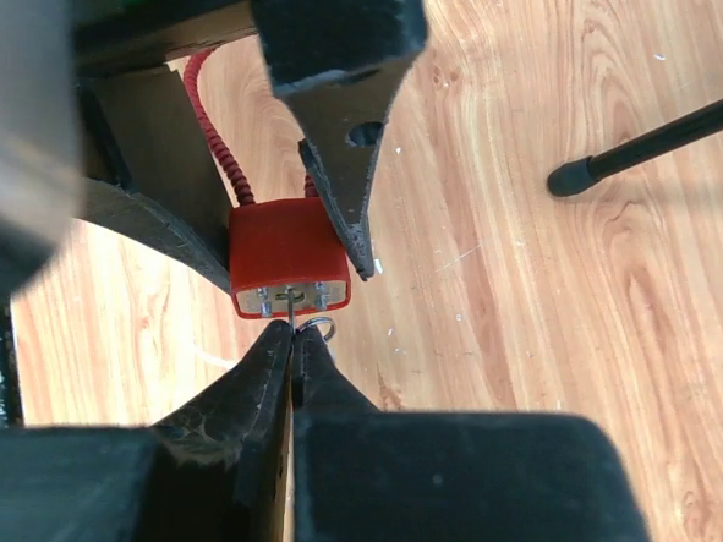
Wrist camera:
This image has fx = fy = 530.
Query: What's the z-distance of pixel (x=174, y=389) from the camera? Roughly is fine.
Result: approximately 28 cm
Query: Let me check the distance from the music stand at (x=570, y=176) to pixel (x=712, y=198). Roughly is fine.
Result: approximately 10 cm
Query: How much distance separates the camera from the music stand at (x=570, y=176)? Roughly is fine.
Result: approximately 30 cm
